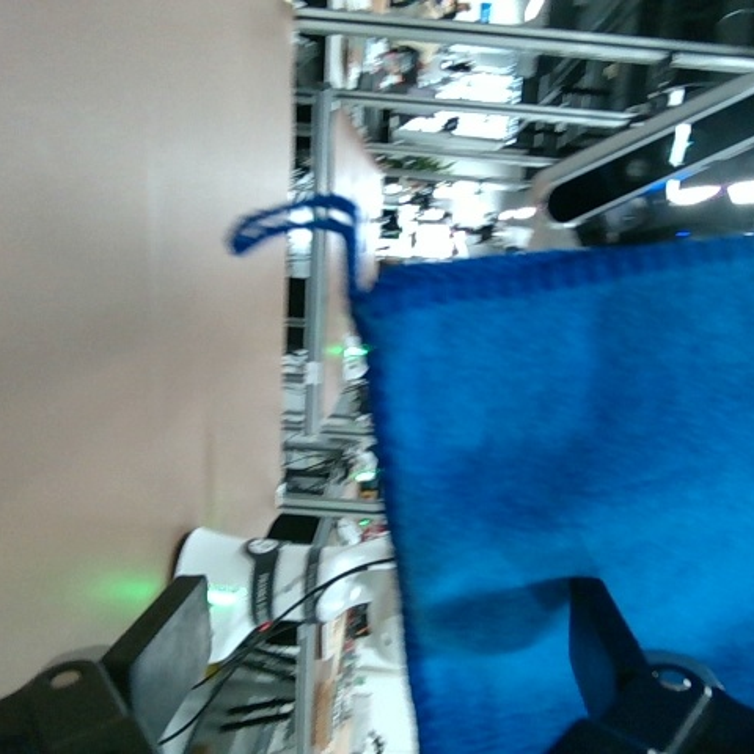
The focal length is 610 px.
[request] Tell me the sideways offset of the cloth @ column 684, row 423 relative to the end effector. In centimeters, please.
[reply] 6.9 centimeters right
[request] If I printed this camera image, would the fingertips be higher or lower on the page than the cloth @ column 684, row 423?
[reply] lower
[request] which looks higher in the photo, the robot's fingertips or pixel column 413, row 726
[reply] the robot's fingertips
